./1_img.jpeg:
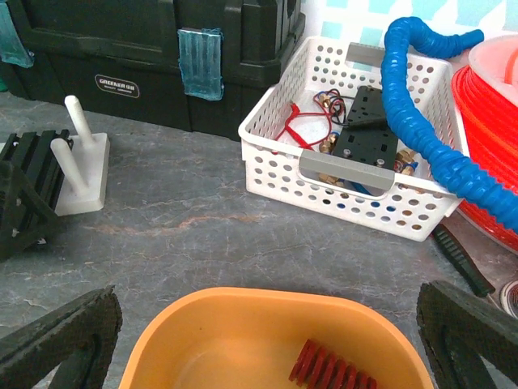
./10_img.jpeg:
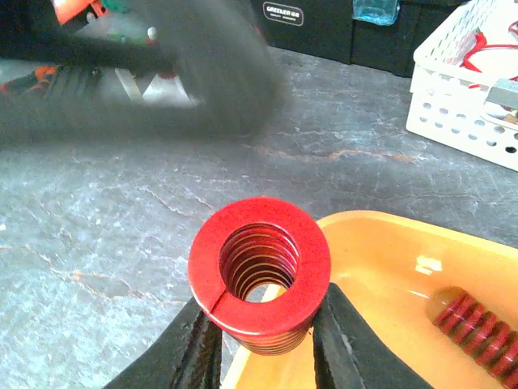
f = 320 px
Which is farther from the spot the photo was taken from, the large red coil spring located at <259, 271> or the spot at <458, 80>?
From the camera's viewpoint, the farther of the large red coil spring located at <259, 271> and the spot at <458, 80> is the spot at <458, 80>.
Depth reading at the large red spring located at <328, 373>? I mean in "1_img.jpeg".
Looking through the camera, the large red spring located at <328, 373> is about 19.6 cm away.
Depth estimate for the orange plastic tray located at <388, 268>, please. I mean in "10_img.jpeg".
The depth of the orange plastic tray located at <388, 268> is 21.3 cm.
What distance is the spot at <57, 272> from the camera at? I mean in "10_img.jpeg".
The scene depth at the spot at <57, 272> is 27.4 cm.
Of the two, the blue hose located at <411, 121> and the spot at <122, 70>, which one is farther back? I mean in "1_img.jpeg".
Of the two, the blue hose located at <411, 121> and the spot at <122, 70>, the farther is the spot at <122, 70>.
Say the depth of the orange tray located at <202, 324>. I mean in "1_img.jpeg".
Along the camera's viewing axis, the orange tray located at <202, 324> is 20.7 cm out.
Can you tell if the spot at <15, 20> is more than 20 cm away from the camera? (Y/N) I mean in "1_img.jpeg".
Y
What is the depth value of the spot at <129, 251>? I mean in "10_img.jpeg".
Relative to the camera, the spot at <129, 251> sits at a depth of 27.7 cm.
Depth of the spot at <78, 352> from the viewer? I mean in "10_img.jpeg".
Along the camera's viewing axis, the spot at <78, 352> is 23.0 cm out.
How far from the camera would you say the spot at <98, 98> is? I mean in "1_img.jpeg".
The range from the camera to the spot at <98, 98> is 41.6 cm.
